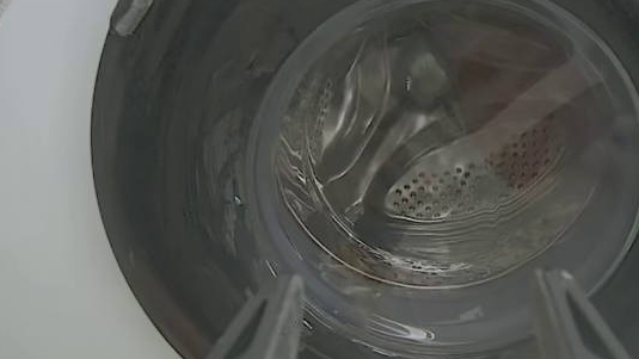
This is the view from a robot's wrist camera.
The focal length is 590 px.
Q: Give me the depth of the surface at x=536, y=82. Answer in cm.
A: 43.2
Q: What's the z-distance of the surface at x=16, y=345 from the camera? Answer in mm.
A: 575
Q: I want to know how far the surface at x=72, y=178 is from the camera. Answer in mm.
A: 493
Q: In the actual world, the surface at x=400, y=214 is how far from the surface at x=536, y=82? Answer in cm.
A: 16.3
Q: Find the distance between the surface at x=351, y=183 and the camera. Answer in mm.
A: 510
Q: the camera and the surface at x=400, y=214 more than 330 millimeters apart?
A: Yep.
